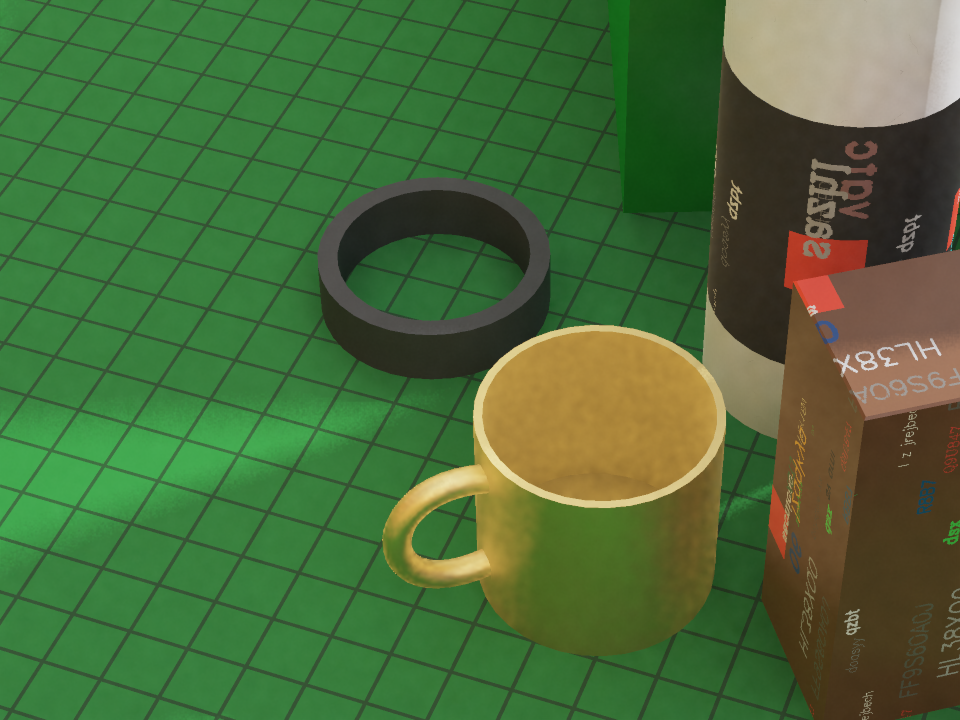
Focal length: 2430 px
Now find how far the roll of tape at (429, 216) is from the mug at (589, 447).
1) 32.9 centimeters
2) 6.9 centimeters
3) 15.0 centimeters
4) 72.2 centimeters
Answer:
3
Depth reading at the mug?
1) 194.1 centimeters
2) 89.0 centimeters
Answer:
2
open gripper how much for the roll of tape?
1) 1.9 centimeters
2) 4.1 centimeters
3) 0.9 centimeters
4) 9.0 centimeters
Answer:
4
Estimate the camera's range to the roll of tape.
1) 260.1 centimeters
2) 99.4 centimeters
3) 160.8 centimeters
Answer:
2
